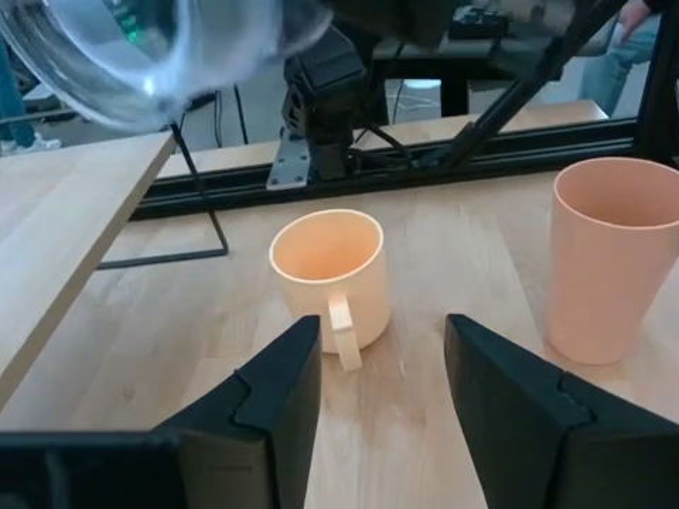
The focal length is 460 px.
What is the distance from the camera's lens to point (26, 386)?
407 mm

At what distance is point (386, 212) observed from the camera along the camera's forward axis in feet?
1.691

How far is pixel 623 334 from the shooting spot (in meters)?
0.302

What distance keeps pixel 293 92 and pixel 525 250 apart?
11.49 inches

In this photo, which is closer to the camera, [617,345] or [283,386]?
[283,386]

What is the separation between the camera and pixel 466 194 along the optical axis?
51.8cm

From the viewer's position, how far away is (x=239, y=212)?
1.879ft

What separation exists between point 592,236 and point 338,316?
15.7cm

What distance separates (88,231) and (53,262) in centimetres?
3.1

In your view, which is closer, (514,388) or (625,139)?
(514,388)

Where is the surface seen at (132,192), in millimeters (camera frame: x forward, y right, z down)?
(340, -154, -46)

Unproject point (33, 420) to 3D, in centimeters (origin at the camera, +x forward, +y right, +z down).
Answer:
(37.6, -25.3, 13.7)

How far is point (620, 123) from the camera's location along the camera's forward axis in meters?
0.529

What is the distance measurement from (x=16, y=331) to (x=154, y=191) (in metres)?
0.406

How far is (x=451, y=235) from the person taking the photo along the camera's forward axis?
466mm

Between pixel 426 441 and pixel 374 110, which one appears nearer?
pixel 426 441

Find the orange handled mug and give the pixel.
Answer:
(331, 276)

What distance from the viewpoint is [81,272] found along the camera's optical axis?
27.4cm
